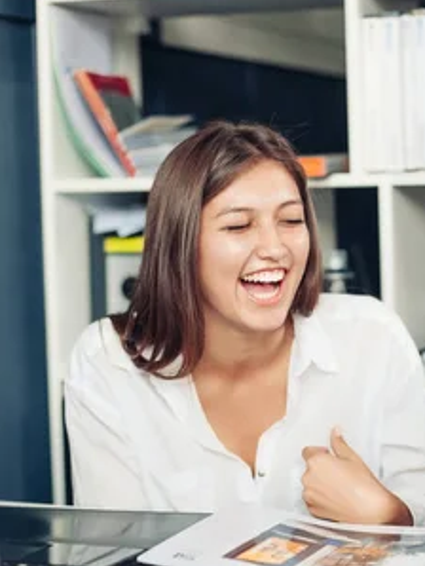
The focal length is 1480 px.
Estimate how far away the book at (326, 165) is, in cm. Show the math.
Endpoints: (299, 162), (348, 160)
Physical size ≈ 9.0 cm
Size in pixels = √((348 − 299)² + (162 − 160)²) = 49 px
Distance from the camera = focal length × physical size / size in pixels = 1480 × 9.0 / 49 = 271.8 cm
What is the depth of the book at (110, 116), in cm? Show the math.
Endpoints: (81, 69), (134, 176)
Physical size ≈ 23.1 cm
Size in pixels = √((134 − 81)² + (176 − 69)²) = 119 px
Distance from the camera = focal length × physical size / size in pixels = 1480 × 23.1 / 119 = 287.3 cm
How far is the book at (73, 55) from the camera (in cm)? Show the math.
Endpoints: (79, 11), (91, 173)
Physical size ≈ 31.4 cm
Size in pixels = √((91 − 79)² + (173 − 11)²) = 162 px
Distance from the camera = focal length × physical size / size in pixels = 1480 × 31.4 / 162 = 286.9 cm
